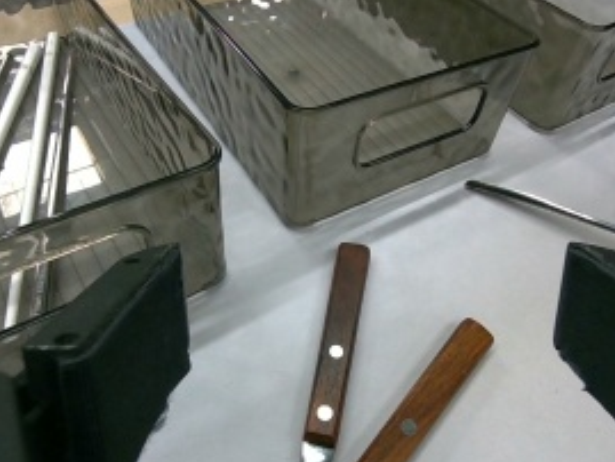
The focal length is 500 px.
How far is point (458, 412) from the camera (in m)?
0.206
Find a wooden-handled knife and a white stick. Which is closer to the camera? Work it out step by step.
Wooden-handled knife: at (419, 421), depth ≈ 19.2 cm
White stick: at (19, 88), depth ≈ 31.1 cm
Compare the depths: 19.2 < 31.1
Answer: wooden-handled knife
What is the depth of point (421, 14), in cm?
33.1
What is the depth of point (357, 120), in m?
0.223
